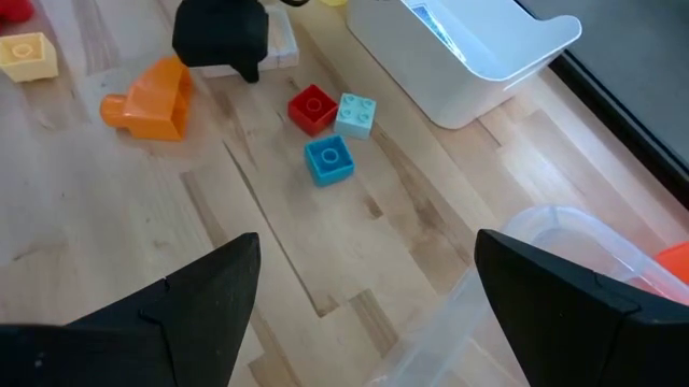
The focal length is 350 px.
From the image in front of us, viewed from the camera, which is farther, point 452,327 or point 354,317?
point 354,317

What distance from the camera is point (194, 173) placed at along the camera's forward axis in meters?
0.286

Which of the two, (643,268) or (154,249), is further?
(154,249)

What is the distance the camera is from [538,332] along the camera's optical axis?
0.079 metres

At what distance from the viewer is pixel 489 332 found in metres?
0.267

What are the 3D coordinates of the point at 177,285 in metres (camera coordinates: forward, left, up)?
(0.071, 0.034, -0.019)

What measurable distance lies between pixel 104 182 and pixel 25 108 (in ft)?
0.330

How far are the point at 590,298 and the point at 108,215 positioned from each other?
0.299 m

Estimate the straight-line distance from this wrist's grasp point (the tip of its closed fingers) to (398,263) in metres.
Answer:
0.178

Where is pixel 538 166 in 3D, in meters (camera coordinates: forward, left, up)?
(0.338, -0.190, 0.025)

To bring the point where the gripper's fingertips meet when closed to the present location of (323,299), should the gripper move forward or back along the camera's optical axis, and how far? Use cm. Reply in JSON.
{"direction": "forward", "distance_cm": 15.1}

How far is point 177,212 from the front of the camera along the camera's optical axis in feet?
0.891

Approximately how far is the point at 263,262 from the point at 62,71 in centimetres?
25.1

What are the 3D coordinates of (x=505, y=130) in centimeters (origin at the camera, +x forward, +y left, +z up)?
(35.1, -16.3, 6.1)

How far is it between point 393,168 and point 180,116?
7.39 inches

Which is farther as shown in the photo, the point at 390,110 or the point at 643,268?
the point at 390,110

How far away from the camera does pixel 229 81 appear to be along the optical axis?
1.077 feet

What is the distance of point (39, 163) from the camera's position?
27.1cm

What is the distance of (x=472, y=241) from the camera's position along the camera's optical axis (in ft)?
0.971

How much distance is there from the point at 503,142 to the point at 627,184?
0.429ft

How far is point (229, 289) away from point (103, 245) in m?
0.226

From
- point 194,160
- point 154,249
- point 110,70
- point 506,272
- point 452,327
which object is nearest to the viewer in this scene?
point 506,272

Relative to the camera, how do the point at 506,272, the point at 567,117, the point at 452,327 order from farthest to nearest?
the point at 567,117
the point at 452,327
the point at 506,272

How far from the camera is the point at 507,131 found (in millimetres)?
350

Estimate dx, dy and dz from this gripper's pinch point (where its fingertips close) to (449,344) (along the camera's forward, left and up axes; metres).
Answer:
(0.012, -0.027, -0.035)

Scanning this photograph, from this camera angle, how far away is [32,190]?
262mm

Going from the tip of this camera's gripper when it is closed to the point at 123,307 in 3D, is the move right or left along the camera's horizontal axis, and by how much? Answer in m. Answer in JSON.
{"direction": "left", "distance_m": 0.050}
